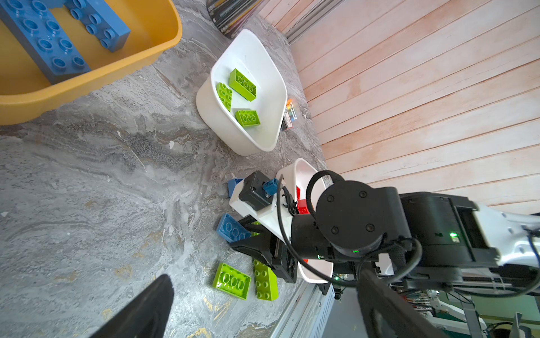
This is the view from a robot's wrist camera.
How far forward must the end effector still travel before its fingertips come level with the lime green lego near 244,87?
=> 37.8 cm
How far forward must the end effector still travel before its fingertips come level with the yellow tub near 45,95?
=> 8.7 cm
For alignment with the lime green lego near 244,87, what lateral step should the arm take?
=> 3.6 cm left
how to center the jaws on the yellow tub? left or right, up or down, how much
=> 15.7 cm left, 7.4 cm up
